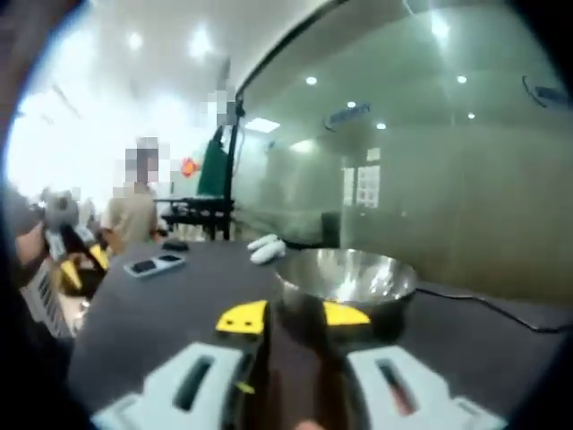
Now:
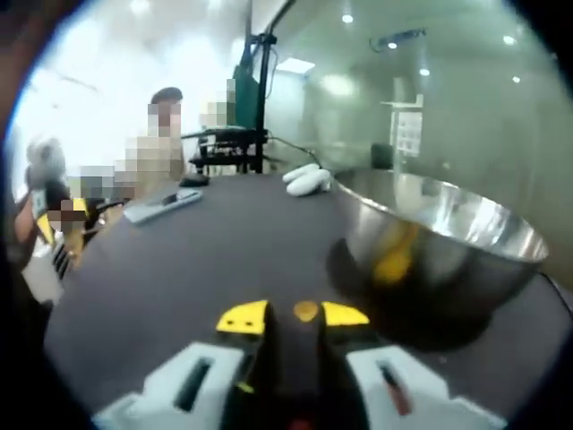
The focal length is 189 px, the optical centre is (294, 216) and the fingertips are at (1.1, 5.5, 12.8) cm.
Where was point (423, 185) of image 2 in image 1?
[340, 258]
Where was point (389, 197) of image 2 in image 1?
[313, 270]
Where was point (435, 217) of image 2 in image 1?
[345, 281]
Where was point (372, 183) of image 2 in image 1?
[301, 263]
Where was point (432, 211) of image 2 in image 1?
[343, 277]
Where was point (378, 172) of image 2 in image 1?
[308, 253]
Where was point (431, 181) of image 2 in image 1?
[346, 254]
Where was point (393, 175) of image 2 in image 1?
[318, 253]
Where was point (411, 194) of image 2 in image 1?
[329, 266]
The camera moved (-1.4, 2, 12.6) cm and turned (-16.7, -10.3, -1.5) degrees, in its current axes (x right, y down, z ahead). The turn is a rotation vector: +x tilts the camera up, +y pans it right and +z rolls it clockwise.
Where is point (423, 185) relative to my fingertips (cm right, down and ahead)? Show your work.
Same point in image 1: (340, 258)
Lens distortion: too large to triangulate
Estimated depth ≈ 19.0 cm
Right of the camera ≈ 15.8 cm
Down from the camera ≈ -3.8 cm
Offset = (right, down, depth) - fingertips = (15.8, -3.8, 19.0) - (1.1, 5.5, 12.8) = (14.7, -9.3, 6.2) cm
Between the fingers? no
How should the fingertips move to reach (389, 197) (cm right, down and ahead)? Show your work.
Same point in image 1: (313, 270)
Lens distortion: too large to triangulate
Estimated depth ≈ 19.1 cm
Right of the camera ≈ 10.5 cm
Down from the camera ≈ -2.1 cm
Offset = (right, down, depth) - fingertips = (10.5, -2.1, 19.1) - (1.1, 5.5, 12.8) = (9.4, -7.6, 6.3) cm
Between the fingers? no
